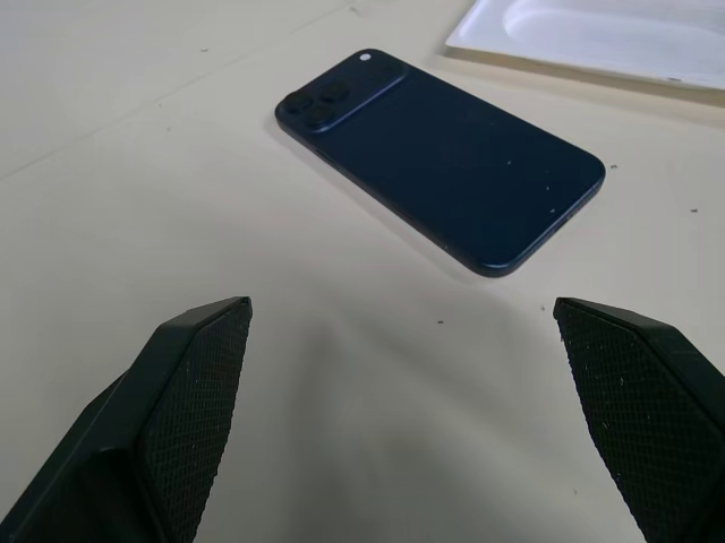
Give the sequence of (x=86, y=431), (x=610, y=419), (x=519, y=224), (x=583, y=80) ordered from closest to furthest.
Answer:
(x=86, y=431), (x=610, y=419), (x=519, y=224), (x=583, y=80)

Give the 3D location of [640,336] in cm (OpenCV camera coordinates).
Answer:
(4.7, 1.0, 7.4)

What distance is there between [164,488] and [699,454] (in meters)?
0.07

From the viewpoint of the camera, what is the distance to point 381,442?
0.447 ft

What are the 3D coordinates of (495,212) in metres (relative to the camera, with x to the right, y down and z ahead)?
(0.051, -0.025, 0.174)

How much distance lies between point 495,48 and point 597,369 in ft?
0.69

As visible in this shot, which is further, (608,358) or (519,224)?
(519,224)

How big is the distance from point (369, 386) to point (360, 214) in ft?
0.27

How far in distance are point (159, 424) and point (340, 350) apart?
100 mm

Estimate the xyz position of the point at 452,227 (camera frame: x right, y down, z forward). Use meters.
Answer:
(0.034, -0.019, 0.171)

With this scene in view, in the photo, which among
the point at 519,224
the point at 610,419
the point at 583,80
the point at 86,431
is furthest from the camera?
the point at 583,80

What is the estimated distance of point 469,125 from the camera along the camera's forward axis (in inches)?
7.98

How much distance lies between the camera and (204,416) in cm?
7.4

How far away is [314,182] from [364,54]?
89 millimetres

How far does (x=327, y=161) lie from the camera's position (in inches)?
8.46

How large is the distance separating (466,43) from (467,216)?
130 mm

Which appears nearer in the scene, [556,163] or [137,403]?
[137,403]

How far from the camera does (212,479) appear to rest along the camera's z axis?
7.8cm

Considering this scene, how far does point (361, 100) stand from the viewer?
224 millimetres

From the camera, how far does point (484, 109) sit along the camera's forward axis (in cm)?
20.8

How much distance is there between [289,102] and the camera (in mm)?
233

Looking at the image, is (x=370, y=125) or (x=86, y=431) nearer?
(x=86, y=431)

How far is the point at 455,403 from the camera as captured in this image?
14.0 centimetres
